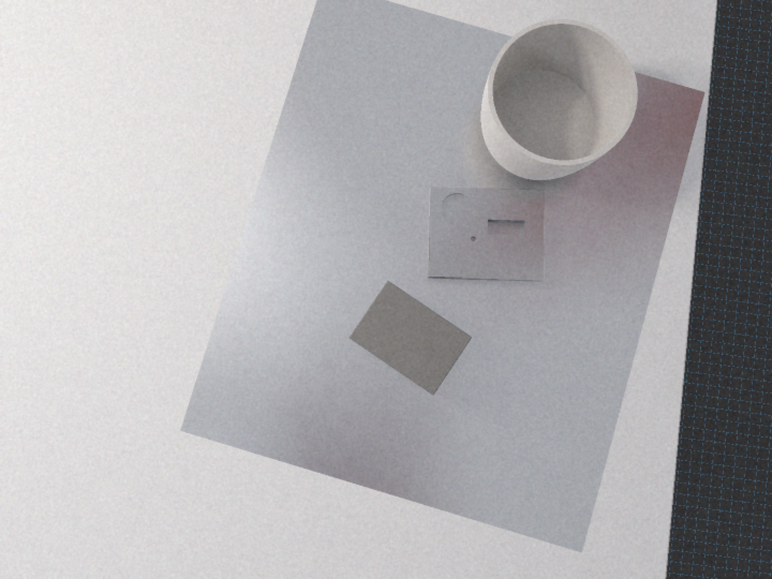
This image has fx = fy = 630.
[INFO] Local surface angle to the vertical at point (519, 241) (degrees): 90°
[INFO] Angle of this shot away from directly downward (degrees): 4°
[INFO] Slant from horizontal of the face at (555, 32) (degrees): 89°
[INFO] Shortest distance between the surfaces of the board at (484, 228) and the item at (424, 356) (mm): 28 millimetres
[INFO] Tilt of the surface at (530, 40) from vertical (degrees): 2°
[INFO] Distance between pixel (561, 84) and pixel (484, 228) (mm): 166 millimetres
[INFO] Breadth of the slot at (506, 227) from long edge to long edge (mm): 14 millimetres
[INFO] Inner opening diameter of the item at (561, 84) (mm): 120 millimetres
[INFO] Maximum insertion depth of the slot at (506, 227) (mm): 14 millimetres
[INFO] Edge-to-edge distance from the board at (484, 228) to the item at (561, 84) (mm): 10 millimetres
